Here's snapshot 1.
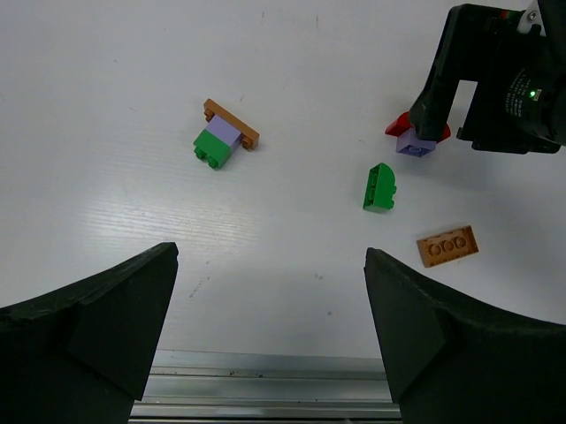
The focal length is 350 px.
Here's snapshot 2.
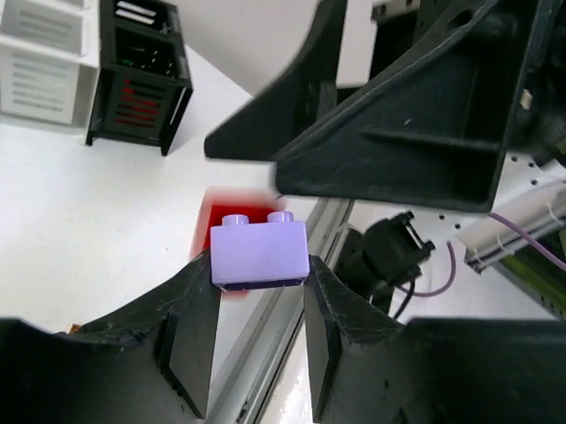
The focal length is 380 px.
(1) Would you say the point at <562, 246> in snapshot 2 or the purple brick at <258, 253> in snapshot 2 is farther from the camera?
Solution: The point at <562, 246> in snapshot 2, I'd say.
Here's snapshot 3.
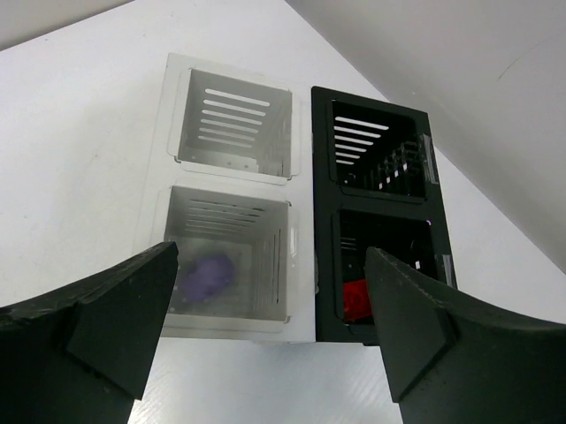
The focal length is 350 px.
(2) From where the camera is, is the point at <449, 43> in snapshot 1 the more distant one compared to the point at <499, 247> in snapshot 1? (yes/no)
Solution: No.
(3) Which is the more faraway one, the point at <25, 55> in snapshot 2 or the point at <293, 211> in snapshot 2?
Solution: My answer is the point at <293, 211> in snapshot 2.
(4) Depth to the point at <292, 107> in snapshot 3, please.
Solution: I'd say 25.5 centimeters.
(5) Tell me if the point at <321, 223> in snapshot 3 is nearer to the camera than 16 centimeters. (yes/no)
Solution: No.
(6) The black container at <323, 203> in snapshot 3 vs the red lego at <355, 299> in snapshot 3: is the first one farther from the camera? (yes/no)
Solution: No.
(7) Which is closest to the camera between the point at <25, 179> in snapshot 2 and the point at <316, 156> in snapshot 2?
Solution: Closer: the point at <316, 156> in snapshot 2
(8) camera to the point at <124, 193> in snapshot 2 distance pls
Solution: It's roughly 48.8 centimeters from the lens.
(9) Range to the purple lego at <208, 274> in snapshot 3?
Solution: I'd estimate 30.6 centimeters.
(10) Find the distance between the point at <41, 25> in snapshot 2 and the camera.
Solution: Its depth is about 43.8 centimeters.
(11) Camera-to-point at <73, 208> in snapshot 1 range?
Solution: About 34.9 centimeters from the camera.
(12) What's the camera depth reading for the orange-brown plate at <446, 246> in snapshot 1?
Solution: 39.0 centimeters.
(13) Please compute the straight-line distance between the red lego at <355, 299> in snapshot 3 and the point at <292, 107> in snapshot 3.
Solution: About 16.7 centimeters apart.
